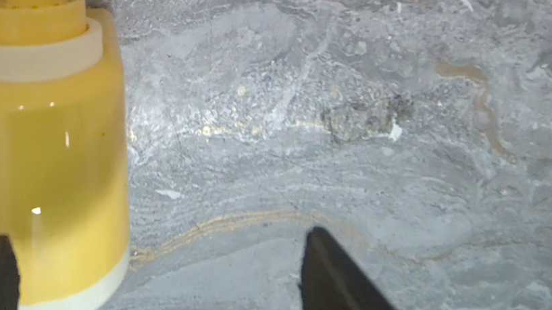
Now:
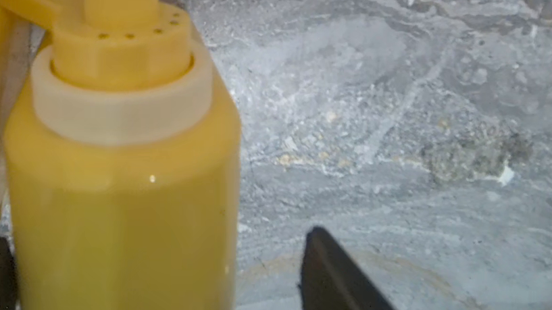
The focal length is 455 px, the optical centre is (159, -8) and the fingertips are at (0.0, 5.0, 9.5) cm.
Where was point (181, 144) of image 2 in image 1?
[76, 81]
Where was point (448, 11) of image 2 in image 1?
out of view
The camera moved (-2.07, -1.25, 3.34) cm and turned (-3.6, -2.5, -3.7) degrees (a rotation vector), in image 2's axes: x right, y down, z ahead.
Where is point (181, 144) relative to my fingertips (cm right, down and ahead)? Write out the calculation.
In image 1: (76, 81)
Lens distortion: small
With the camera's turn undone = (76, 81) rotated by (3.6, 2.5, 3.7) degrees = (93, 46)
Parallax in y = 46 − 144 = -98 px
Pixels from centre = 46 − (-8) = 54 px
Depth = (focal length × move down − pixels from centre × move ahead) ÷ parallax = (455 × (-1.25) − 54 × 3.34) ÷ (-98) = (-568.75 − 180.36) ÷ (-98) = -749.11 ÷ (-98) = 7.6 cm
Right of the camera ≈ 0.4 cm
Down from the camera ≈ 2.4 cm
From the fingertips = (right, down, depth) − fingertips = (0.4, 2.4, 7.6) − (0.0, 5.0, 9.5) = (0.4, -2.6, -1.9) cm
Between the fingers? no
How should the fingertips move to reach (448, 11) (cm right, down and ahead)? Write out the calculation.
In image 1: out of view, so can't triangulate
Depth by eye ≈ 16.1 cm
Right of the camera = (x − centre x) × depth ÷ focal length = (448 − 159) × 16.1 ÷ 455 = 10.2 cm
Down from the camera = (y − centre y) × depth ÷ focal length = (11 − (-8)) × 16.1 ÷ 455 = 0.7 cm
From the fingertips = (right, down, depth) − fingertips = (10.2, 0.7, 16.1) − (0.0, 5.0, 9.5) = (10.2, -4.3, 6.6) cm
Between the fingers? no
